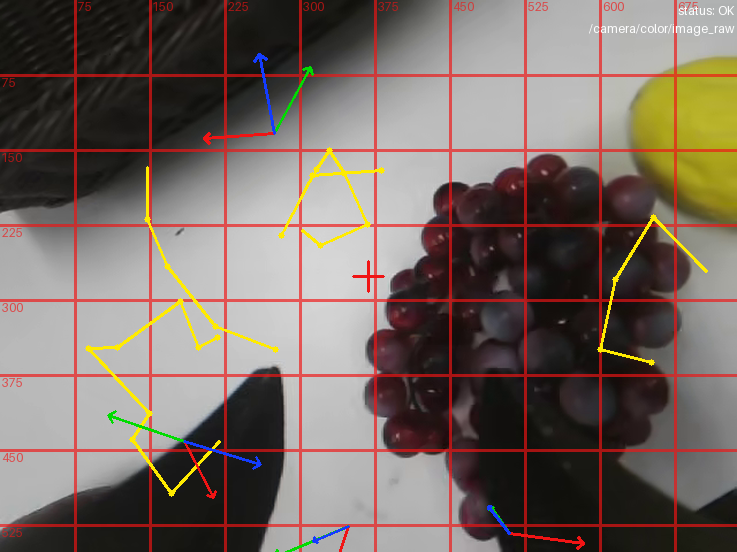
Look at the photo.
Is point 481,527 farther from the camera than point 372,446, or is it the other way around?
point 372,446

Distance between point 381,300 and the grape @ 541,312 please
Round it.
8 cm

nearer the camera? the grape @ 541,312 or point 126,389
the grape @ 541,312

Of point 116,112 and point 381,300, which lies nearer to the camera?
point 116,112

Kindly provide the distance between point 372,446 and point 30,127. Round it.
20 cm

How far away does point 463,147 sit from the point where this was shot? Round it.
28 cm

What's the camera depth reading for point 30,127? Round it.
21 cm

